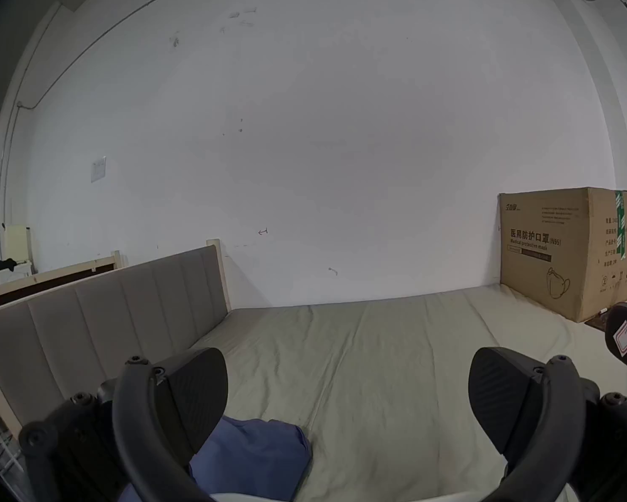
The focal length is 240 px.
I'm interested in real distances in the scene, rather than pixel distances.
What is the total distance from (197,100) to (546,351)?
194.8 cm

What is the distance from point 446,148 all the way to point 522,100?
69.3cm

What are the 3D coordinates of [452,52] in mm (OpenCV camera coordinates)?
(756, -1151, 898)

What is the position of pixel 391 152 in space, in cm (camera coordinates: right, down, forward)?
(37.2, -48.1, 105.9)

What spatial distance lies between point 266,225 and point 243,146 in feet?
1.43

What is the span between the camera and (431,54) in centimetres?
92.6

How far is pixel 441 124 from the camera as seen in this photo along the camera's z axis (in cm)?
99.4

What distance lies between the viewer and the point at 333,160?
1105 mm

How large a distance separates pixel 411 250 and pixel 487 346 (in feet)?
2.07

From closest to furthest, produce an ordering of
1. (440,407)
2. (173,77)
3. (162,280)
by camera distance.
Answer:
(440,407), (162,280), (173,77)

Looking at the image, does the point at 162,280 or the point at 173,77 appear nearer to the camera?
the point at 162,280

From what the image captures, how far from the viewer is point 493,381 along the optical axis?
6.3 cm

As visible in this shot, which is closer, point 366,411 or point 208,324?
point 366,411

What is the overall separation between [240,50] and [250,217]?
1.03 meters

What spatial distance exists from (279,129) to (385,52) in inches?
28.73

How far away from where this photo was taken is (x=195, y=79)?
1.13 m

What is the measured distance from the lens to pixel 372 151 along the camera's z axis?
1.07m

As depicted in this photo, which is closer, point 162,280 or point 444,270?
point 162,280

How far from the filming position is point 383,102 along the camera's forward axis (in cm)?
102.3

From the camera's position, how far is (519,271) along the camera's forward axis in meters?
0.88

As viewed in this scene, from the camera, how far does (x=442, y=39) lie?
892 millimetres

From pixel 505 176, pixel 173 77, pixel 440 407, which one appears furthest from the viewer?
pixel 173 77

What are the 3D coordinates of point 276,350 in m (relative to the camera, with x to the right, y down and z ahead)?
(-0.133, 0.343, 0.790)
